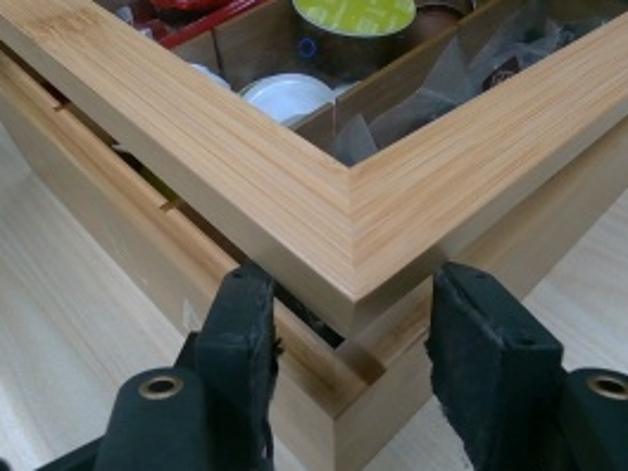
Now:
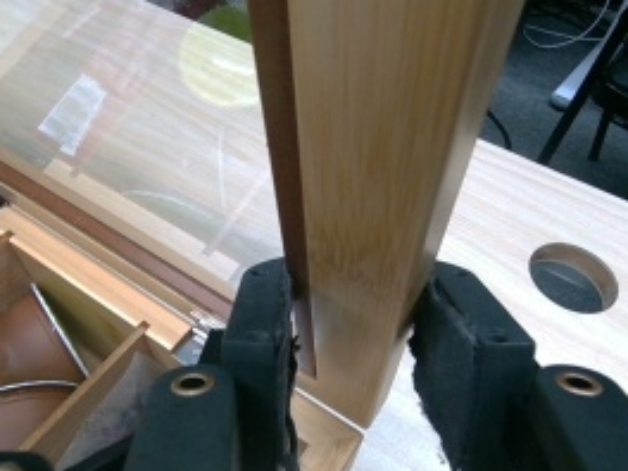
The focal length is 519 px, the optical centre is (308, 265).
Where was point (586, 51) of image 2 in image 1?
out of view
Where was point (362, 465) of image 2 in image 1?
out of view
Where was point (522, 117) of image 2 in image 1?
out of view
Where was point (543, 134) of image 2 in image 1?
out of view
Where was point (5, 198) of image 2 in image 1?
out of view
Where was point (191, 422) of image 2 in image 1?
on the gripper
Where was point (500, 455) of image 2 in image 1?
on the gripper
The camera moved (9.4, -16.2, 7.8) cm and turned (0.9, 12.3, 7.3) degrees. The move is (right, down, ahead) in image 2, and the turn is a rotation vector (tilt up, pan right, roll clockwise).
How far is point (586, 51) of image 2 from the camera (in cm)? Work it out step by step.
Match in image 1: out of view, so can't triangulate
Estimated depth ≈ 165.0 cm
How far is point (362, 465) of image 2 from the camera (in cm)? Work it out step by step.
Match in image 1: out of view, so can't triangulate
Estimated depth ≈ 22.3 cm
